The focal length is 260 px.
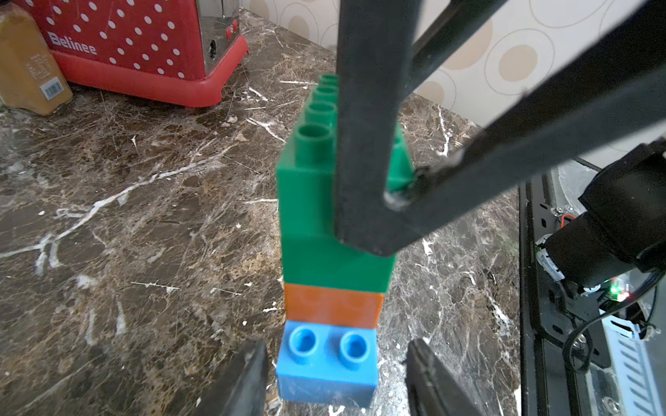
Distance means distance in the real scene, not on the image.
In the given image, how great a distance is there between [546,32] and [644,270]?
1.271ft

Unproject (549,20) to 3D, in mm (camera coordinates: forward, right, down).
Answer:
(426, 355, -287)

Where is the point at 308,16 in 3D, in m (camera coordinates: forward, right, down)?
(0.589, -0.054, -0.404)

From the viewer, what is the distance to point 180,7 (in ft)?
0.830

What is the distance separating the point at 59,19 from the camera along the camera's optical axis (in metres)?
0.259

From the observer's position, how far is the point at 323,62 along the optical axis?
19.86 inches

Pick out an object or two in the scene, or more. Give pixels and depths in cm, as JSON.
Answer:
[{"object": "blue oblong brick", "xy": [326, 370], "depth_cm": 8.2}, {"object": "orange brick", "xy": [333, 304], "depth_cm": 8.4}]

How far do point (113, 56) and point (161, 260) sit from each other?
0.737 ft

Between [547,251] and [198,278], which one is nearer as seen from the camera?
[198,278]

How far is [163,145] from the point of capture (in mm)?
294

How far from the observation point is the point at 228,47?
14.14 inches

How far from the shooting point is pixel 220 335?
7.88 inches

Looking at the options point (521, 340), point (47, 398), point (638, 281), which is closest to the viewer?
point (47, 398)

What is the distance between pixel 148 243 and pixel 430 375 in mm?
240

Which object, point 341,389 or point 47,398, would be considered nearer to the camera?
point 341,389

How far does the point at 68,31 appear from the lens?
267 mm

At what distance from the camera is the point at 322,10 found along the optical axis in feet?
1.864

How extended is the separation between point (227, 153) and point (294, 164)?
0.918ft
